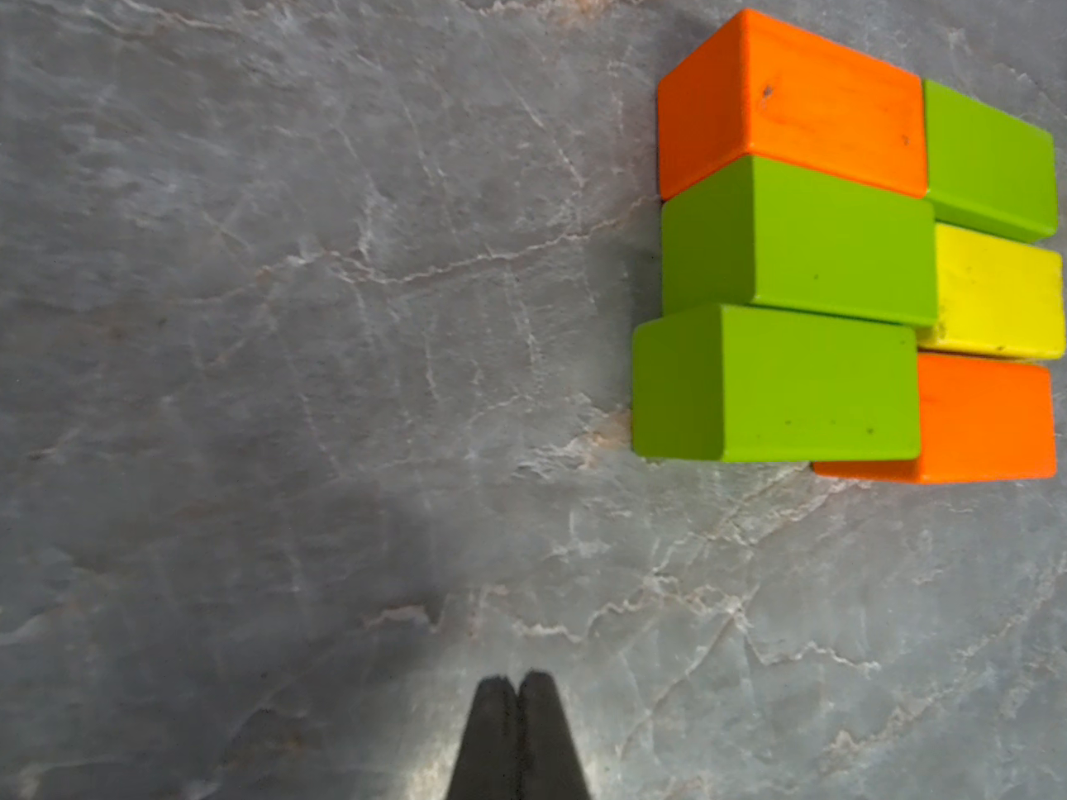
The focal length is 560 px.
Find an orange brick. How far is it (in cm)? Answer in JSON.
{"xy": [776, 94], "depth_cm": 11.8}
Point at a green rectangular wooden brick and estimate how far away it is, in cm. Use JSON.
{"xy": [991, 156], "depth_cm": 14.9}
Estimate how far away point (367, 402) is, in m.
0.111
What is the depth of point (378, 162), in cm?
11.5
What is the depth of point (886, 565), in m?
0.167
